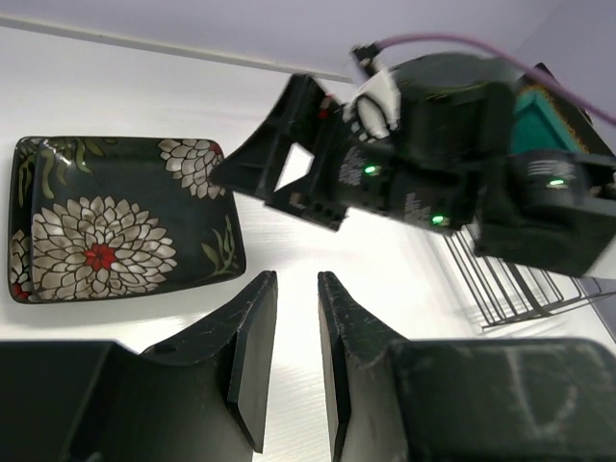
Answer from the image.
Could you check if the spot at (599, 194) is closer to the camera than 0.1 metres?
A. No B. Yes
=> A.
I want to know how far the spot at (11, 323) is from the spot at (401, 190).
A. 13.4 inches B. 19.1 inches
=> A.
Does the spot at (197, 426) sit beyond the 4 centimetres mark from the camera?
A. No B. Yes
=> B.
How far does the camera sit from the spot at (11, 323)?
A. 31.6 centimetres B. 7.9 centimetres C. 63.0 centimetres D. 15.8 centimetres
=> A.
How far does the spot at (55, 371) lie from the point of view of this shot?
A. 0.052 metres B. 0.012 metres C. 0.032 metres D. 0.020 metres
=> C.
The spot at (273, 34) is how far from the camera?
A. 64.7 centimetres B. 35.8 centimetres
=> A.
